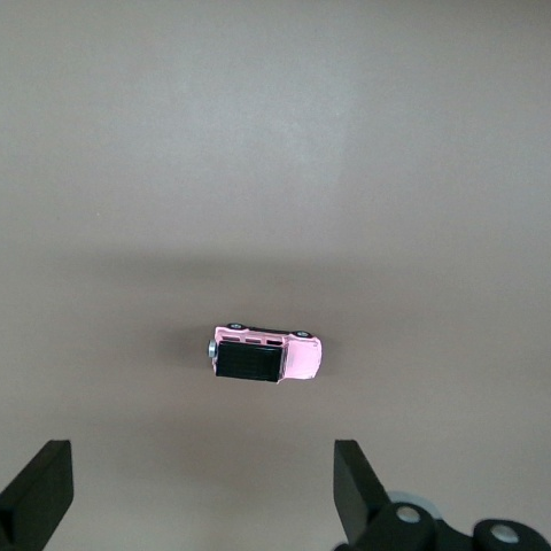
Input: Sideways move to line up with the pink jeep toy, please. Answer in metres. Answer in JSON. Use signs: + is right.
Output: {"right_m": 0.024}
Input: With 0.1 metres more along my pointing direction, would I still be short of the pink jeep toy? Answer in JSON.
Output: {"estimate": true}
